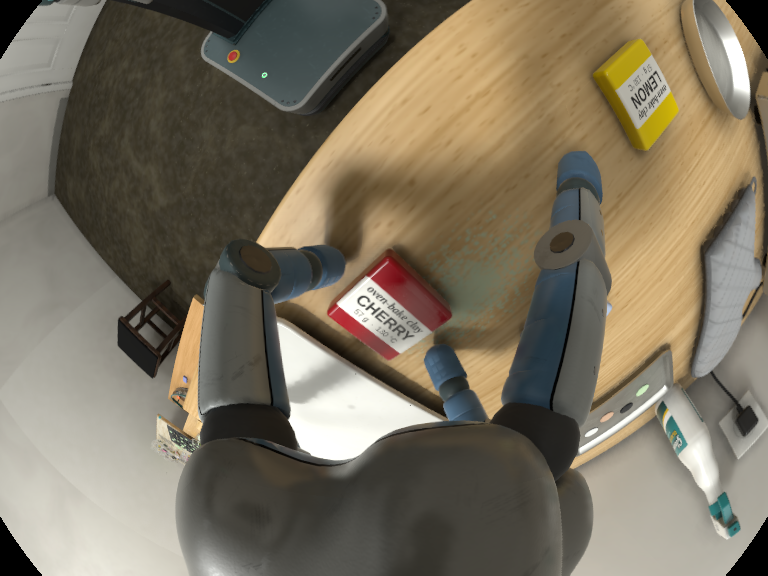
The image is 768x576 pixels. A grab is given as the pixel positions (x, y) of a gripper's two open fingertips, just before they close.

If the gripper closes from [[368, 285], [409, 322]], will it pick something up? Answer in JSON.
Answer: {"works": false, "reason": "too_narrow"}

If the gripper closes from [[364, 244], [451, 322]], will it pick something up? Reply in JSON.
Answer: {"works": true}

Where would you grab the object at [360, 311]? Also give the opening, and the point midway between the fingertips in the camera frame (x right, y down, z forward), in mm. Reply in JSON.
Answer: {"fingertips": [[341, 264], [429, 339]], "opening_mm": 77, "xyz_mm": [3, 11, 165]}

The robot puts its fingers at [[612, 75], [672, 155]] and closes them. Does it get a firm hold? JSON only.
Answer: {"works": false, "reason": "finger_hits_object"}

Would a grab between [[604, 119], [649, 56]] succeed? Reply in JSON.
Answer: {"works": true}

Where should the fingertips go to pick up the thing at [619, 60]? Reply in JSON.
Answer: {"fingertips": [[600, 39], [659, 142]]}

